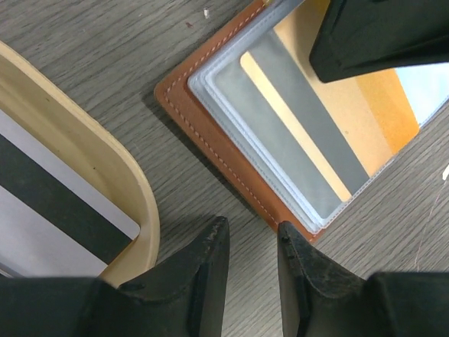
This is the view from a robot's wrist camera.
Question: Estimate the distance from the camera to the oval wooden tray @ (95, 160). Answer in inches. Answer in JSON.
Answer: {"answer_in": 4.5}

Question: How far must I translate sideways so my jaws align with the oval wooden tray in inches? Answer in JSON. Positive means left.
Answer: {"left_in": 2.1}

